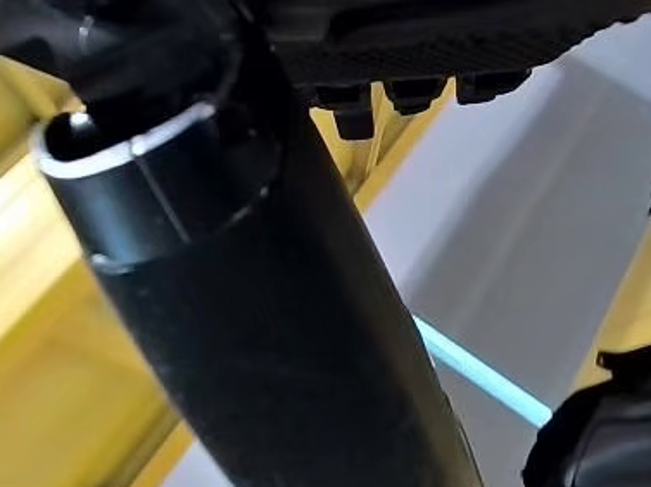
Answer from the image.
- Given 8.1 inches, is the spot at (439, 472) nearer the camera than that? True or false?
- True
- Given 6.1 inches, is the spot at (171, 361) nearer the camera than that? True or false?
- True
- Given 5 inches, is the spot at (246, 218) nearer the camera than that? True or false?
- True
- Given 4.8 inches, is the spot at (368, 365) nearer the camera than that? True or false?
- True
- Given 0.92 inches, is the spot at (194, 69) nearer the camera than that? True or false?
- False
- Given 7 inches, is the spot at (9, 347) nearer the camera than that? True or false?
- False
